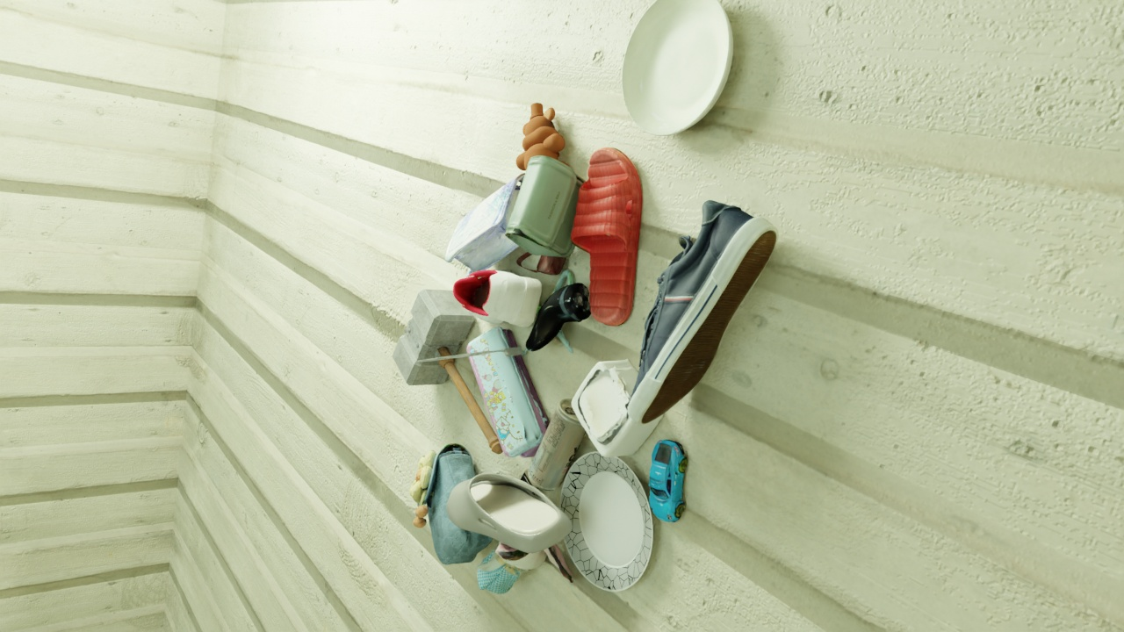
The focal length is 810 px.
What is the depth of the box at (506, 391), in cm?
127.3
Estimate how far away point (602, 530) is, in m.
1.109
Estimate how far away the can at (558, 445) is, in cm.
117.2
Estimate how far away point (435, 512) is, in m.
1.294
